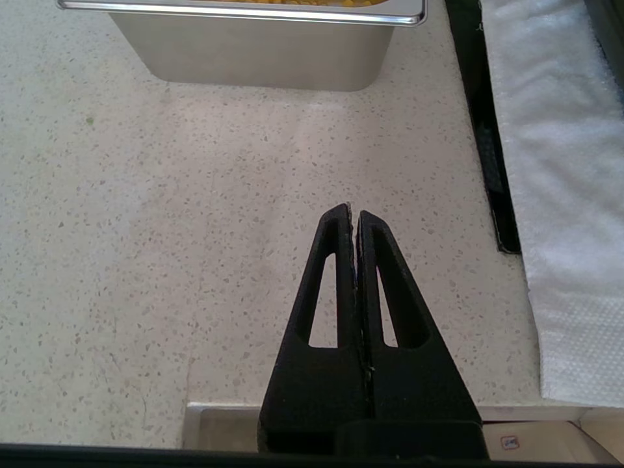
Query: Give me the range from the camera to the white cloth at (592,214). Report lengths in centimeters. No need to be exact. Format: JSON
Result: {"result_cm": 31}
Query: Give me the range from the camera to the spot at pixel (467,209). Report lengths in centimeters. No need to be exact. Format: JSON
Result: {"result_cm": 32}
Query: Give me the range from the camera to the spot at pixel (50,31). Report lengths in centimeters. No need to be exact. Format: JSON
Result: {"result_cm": 40}
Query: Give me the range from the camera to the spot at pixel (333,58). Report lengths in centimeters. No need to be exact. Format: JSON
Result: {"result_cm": 32}
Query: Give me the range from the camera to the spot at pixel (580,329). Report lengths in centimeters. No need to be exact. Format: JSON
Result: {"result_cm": 28}
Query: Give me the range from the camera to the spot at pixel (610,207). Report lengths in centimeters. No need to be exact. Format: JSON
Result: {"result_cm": 31}
